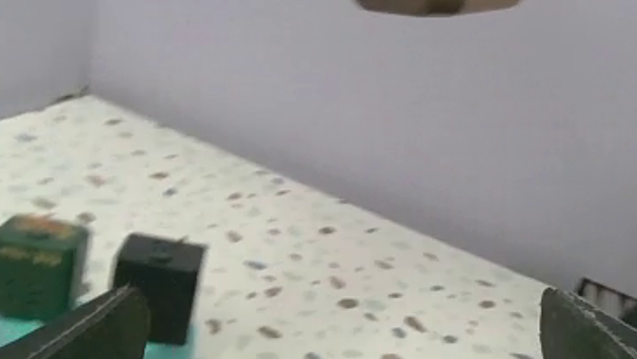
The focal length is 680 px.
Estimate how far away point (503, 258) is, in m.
0.850
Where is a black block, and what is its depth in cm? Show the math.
Position in the image: (160, 267)
Edge pixels: (111, 280), (193, 296)
Size in pixels = sqrt((193 - 111)^2 + (296 - 280)^2) = 84 px
True size ≈ 5.6 cm
Distance = focal length * true size / size in pixels = 680 * 5.6 / 84 = 45.3 cm
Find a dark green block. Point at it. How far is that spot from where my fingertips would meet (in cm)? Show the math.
Where the fingertips would meet: at (340, 302), depth ≈ 14.8 cm
Dark green block: at (37, 253), depth ≈ 44.9 cm
Ahead = object depth - fingertip depth = 44.9 - 14.8 = 30.1 cm
Right of the fingertips ≈ -21.9 cm
Down from the fingertips ≈ 1.8 cm
Straight-line distance = sqrt(ahead^2 + right^2 + down^2) = sqrt(30.1^2 + (-21.9)^2 + 1.8^2) = 37.3 cm
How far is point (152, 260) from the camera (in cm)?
46.6
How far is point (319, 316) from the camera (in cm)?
62.6
